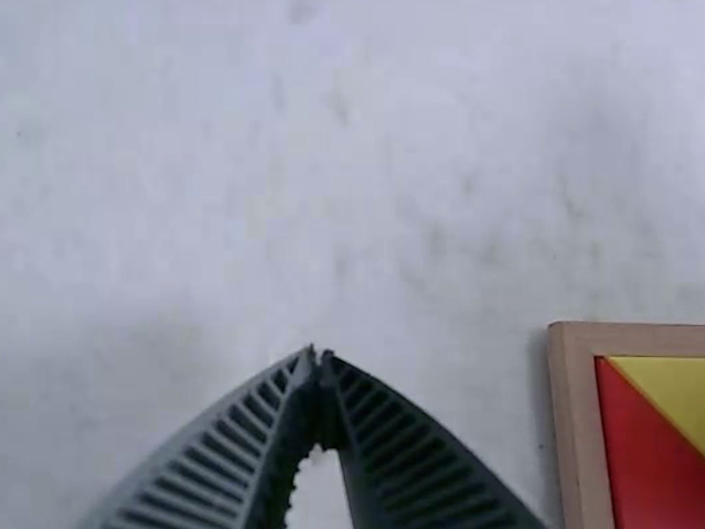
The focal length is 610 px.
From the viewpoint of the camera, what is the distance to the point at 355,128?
168mm

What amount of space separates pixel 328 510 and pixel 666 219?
12.6cm

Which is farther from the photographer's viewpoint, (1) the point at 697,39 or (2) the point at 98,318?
(1) the point at 697,39

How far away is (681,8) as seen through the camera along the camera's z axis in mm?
201

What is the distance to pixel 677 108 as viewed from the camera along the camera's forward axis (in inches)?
7.53

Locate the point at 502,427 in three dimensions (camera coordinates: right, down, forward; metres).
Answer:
(0.038, 0.041, 0.157)

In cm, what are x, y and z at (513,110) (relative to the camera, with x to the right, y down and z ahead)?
(4.7, -4.5, 17.9)

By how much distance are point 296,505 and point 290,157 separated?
0.09m

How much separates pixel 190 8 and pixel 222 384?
10.2cm

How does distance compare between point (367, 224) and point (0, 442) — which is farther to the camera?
point (367, 224)

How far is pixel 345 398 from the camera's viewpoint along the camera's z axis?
115mm

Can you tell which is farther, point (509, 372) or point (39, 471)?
point (509, 372)

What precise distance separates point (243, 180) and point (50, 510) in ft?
0.29

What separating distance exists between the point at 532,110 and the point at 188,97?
3.87 inches

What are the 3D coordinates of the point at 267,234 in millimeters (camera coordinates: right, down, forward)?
(-22, -8, 155)

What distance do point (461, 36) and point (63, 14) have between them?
0.363ft

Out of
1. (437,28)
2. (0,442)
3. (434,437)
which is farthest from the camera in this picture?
(437,28)

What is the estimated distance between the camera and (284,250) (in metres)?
0.15

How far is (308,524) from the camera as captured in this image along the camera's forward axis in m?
0.14

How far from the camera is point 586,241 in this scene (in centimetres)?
17.4

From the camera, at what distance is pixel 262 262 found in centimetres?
15.3

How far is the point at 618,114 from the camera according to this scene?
0.19 metres

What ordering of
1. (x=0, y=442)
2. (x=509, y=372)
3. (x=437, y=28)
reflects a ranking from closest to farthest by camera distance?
(x=0, y=442)
(x=509, y=372)
(x=437, y=28)
